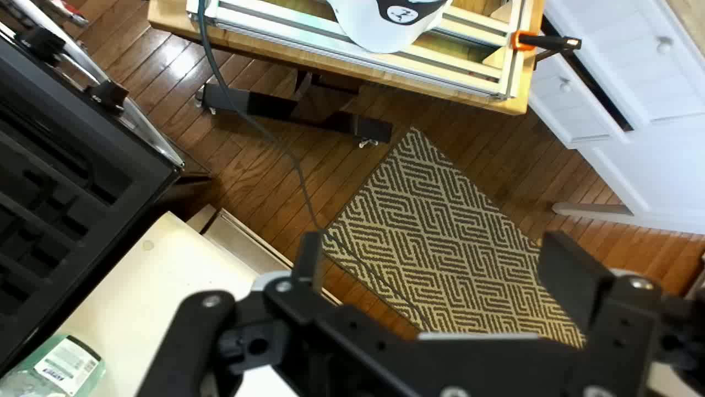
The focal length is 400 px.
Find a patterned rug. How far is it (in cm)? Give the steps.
Location: (440, 243)
Opposite edges: (413, 325), (510, 220)
Apparent size = sqrt((510 - 413)^2 + (325 - 220)^2) = 143 px
Real size: about 58.0 cm
Depth = focal length * real size / apparent size = 400 * 58.0 / 143 = 162.2 cm
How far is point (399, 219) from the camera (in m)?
1.529
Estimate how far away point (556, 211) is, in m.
1.675
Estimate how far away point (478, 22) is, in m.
0.684
